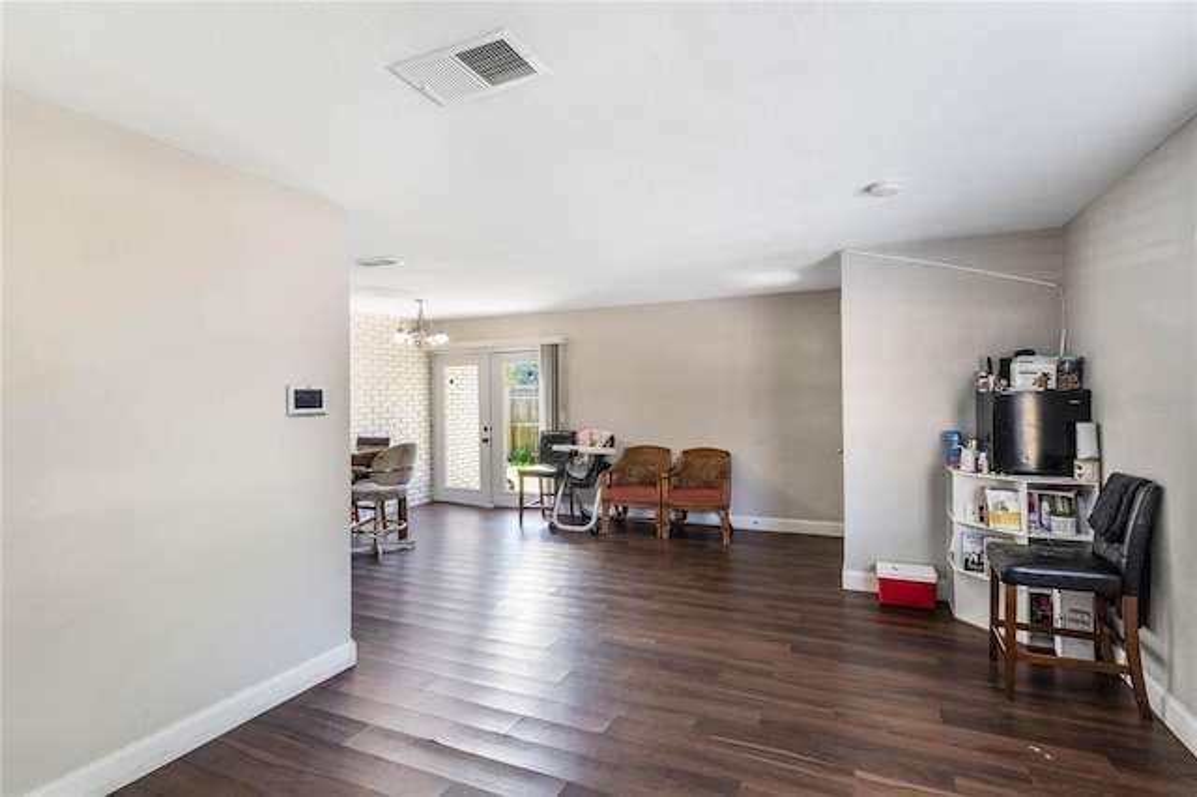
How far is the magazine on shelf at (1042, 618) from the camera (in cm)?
317.4
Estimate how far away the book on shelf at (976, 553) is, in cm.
351.2
